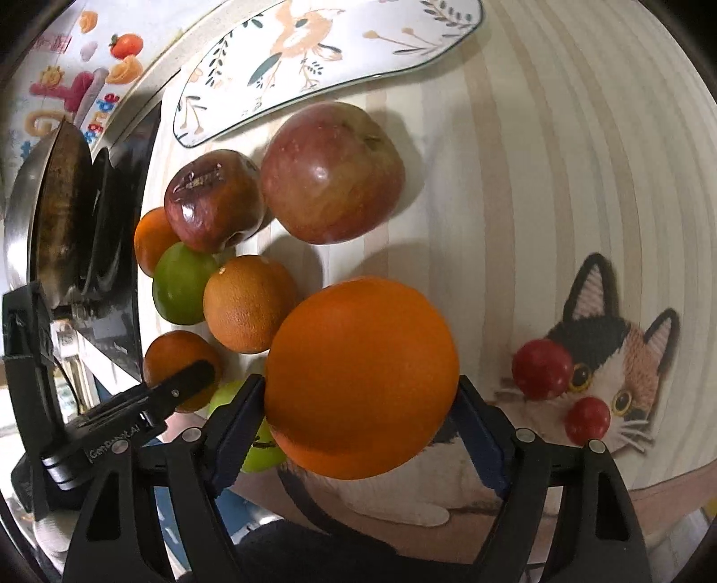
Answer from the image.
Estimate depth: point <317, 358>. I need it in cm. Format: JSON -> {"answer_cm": 8.2}
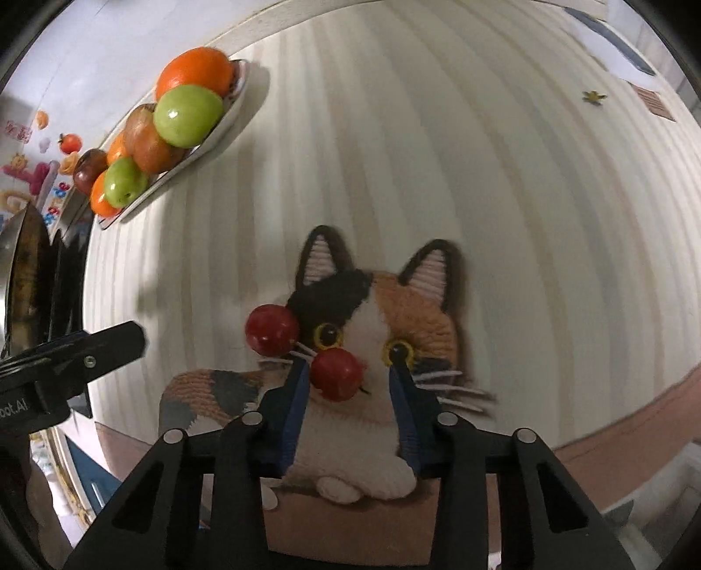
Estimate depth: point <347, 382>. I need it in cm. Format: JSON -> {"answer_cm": 12.2}
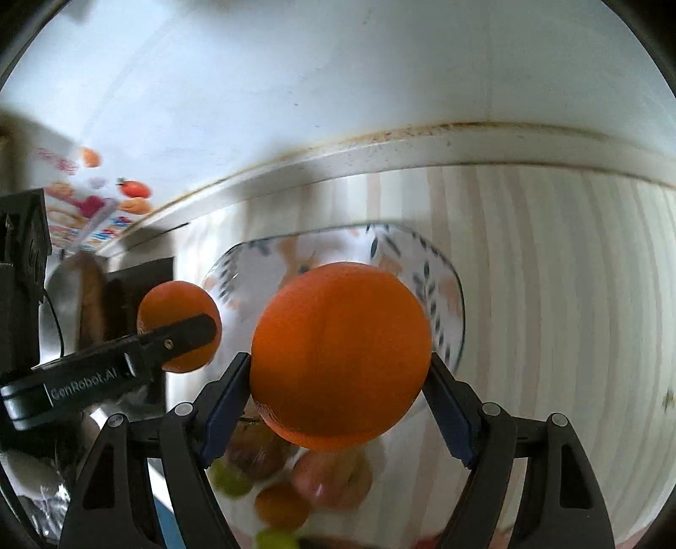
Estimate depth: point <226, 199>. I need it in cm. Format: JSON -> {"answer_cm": 31.6}
